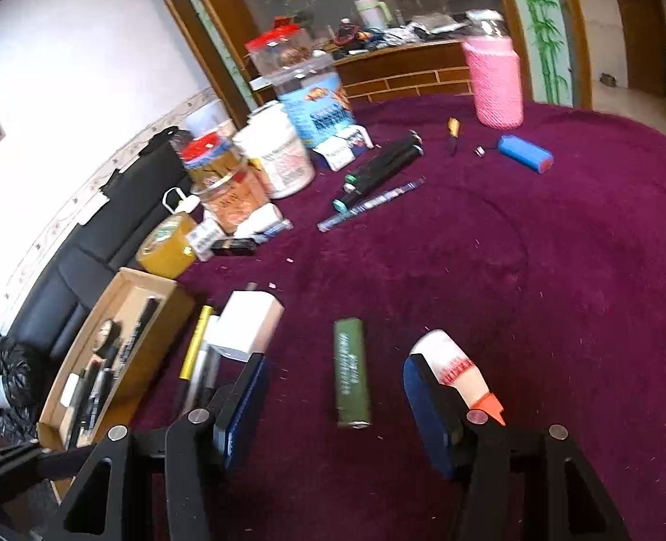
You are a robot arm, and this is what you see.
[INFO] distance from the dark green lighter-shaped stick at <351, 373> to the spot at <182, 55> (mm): 2015
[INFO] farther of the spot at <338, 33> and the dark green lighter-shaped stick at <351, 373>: spot at <338, 33>
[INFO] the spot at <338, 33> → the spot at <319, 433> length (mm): 1346
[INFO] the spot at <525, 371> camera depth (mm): 147
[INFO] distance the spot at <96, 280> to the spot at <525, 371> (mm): 1344
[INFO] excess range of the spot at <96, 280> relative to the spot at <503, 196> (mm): 660
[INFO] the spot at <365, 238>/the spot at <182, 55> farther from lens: spot at <182, 55>
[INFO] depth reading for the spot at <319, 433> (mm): 170
